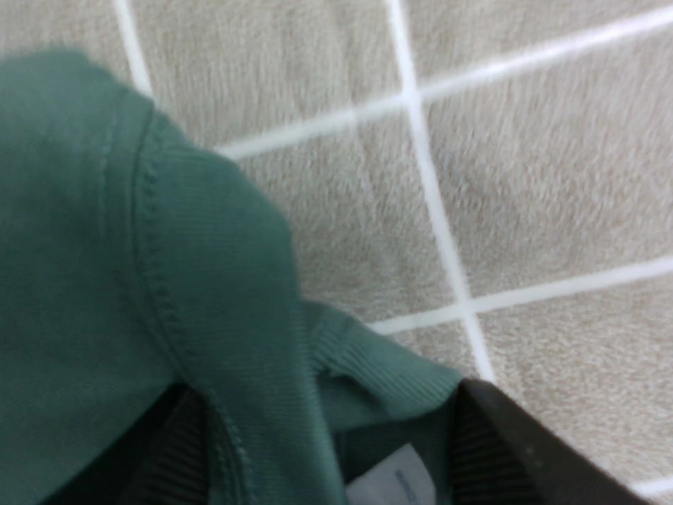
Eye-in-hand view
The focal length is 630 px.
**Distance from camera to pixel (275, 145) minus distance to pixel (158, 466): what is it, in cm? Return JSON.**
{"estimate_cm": 4.7}

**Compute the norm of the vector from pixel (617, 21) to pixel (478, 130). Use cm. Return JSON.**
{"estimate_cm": 3.2}

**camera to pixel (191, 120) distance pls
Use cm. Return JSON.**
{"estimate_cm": 13.4}

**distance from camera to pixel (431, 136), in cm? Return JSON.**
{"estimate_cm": 13.2}

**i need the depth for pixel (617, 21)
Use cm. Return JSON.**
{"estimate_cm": 12.5}

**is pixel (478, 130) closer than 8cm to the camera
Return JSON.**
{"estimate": false}

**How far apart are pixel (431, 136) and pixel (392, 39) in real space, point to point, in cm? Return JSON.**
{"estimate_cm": 2.1}

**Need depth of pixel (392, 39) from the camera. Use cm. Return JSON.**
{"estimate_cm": 13.0}

